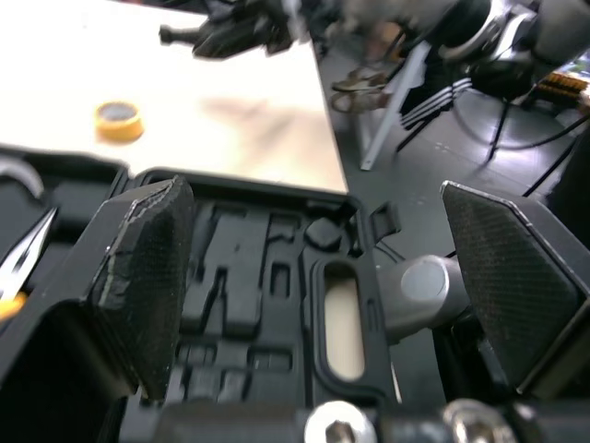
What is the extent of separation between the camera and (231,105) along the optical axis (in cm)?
46.7

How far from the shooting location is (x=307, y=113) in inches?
18.97

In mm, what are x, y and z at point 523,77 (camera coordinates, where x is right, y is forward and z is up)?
(221, 346, 135)

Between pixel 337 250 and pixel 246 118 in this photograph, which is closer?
pixel 337 250

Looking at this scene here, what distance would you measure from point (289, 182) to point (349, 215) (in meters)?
0.088

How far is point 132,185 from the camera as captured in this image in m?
0.293

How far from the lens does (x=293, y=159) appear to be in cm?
40.5

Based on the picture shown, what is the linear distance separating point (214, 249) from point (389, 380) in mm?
152

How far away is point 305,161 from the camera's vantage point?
40.5 cm

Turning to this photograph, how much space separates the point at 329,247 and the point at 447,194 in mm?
201

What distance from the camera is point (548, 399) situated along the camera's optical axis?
64mm

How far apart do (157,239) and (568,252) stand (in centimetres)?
7.5

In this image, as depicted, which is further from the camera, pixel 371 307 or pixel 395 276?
pixel 395 276

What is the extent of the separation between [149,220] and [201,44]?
1.113 ft

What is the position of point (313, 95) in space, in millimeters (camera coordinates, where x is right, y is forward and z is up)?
(28, 522, 177)

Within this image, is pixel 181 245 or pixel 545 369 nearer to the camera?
pixel 545 369

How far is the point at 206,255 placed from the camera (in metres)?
0.273

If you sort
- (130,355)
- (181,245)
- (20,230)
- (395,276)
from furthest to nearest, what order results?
(395,276)
(20,230)
(181,245)
(130,355)

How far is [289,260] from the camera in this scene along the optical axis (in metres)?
0.288

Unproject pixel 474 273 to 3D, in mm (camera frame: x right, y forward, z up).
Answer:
(42, 85, -13)

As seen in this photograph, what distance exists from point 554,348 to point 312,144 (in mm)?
388

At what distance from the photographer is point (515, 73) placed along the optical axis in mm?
348

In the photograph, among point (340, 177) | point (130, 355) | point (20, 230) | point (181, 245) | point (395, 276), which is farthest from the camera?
point (395, 276)
